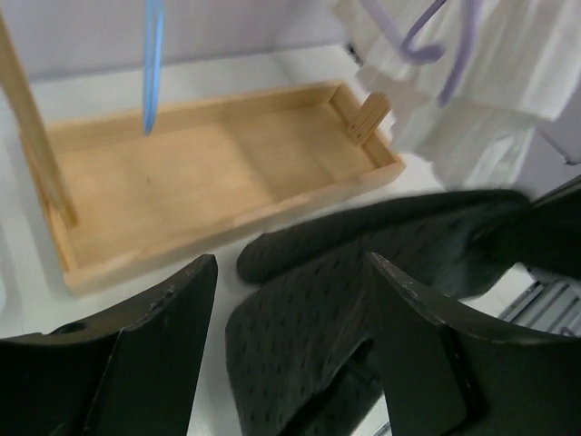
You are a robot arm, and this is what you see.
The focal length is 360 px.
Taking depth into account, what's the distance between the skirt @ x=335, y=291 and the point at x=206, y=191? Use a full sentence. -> The direct distance between the skirt @ x=335, y=291 and the point at x=206, y=191 works out to 14.0 inches.
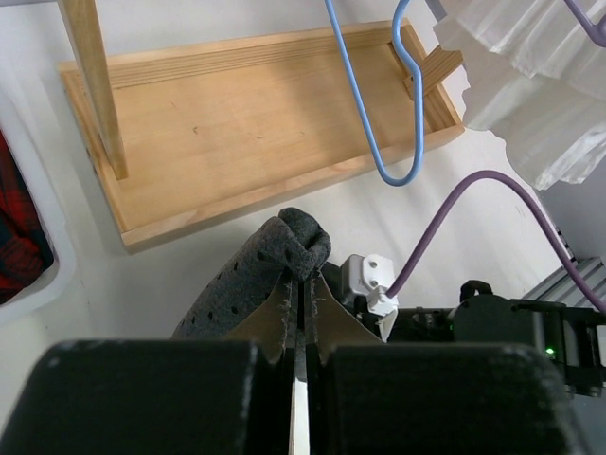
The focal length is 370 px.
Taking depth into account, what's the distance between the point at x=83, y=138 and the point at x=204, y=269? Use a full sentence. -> The direct distance between the point at x=83, y=138 and the point at x=204, y=269 works out to 8.8 inches.
